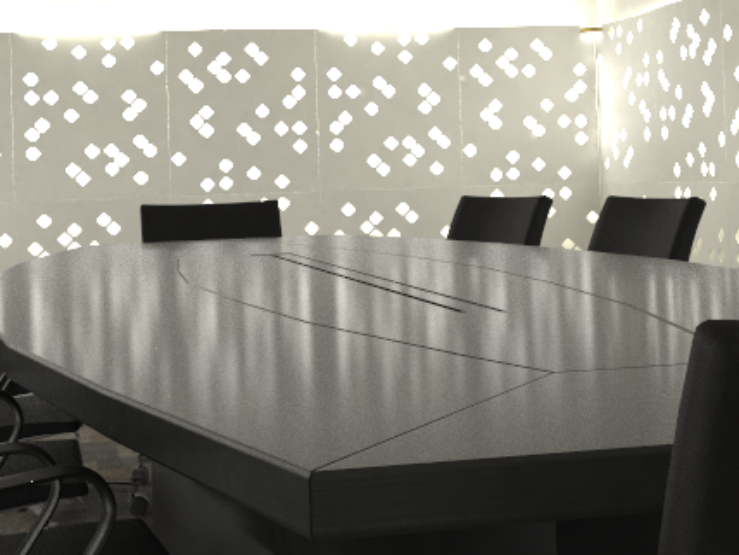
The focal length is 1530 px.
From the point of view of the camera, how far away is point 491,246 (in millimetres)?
3430

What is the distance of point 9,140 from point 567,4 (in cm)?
239

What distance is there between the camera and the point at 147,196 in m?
5.96

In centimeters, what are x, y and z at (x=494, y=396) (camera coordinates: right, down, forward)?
(10, 9, 120)

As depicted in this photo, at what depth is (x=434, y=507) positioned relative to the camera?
3.08 feet

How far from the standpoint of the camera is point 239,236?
455 centimetres

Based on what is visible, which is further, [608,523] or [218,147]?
[218,147]

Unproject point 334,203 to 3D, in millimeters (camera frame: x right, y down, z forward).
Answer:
(-142, -299, 6132)

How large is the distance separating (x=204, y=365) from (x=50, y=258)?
7.09 feet

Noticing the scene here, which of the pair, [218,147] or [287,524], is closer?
[287,524]

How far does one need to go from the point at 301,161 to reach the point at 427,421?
5.05m

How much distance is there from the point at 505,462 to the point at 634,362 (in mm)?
451

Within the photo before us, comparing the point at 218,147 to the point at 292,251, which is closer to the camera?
the point at 292,251

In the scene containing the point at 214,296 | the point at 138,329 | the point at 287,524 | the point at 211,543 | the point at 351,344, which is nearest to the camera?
the point at 287,524

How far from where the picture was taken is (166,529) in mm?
2483

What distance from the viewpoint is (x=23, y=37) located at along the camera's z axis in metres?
5.84

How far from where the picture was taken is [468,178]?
626 centimetres

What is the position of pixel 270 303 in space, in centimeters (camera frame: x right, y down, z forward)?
(-14, 3, 211)

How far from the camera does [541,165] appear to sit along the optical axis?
6.47 m

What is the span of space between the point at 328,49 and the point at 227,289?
12.6ft

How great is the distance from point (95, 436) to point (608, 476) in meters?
4.23

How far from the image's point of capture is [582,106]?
6347 millimetres

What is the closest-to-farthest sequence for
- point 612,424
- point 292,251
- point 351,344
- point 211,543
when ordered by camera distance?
1. point 612,424
2. point 351,344
3. point 211,543
4. point 292,251
